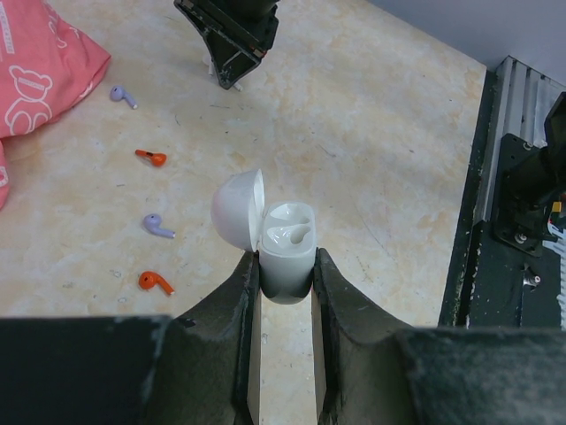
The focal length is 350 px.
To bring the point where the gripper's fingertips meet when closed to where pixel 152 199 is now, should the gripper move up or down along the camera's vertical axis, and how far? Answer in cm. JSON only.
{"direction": "up", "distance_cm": 3.3}

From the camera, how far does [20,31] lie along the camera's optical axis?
1.005ft

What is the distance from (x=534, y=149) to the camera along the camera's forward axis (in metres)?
0.53

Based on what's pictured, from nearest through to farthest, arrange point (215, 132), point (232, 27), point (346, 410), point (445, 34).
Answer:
point (346, 410) < point (232, 27) < point (215, 132) < point (445, 34)

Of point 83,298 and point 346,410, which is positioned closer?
point 346,410

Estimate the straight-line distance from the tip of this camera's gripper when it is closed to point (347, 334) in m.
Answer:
0.09

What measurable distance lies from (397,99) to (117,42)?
15.23 inches

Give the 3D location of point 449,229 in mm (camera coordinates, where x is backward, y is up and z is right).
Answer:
(-427, -21, 201)

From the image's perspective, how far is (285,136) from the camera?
0.43 m

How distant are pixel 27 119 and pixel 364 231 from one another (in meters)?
0.35

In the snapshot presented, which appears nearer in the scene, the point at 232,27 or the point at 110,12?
the point at 232,27

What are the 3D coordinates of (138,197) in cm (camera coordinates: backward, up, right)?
(-34.5, 1.6, -15.0)

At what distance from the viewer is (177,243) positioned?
0.34 meters

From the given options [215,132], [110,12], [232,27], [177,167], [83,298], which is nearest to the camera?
[83,298]

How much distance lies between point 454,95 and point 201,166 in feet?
1.39

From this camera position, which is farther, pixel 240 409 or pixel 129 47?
pixel 129 47

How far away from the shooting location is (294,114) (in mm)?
446

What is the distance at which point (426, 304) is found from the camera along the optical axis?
37.4 centimetres

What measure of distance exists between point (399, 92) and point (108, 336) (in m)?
0.55

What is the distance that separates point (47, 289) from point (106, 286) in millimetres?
46

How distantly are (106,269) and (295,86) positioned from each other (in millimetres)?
325

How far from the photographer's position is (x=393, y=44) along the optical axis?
0.57m

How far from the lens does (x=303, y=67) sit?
489mm

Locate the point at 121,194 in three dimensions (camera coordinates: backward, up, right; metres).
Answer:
(-0.342, 0.019, -0.165)

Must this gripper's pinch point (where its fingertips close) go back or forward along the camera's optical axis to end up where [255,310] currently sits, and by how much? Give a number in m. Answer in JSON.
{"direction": "back", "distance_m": 0.042}

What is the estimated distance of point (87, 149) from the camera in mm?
354

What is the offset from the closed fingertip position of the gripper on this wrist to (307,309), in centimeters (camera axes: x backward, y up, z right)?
(-19.0, -7.5, 1.8)
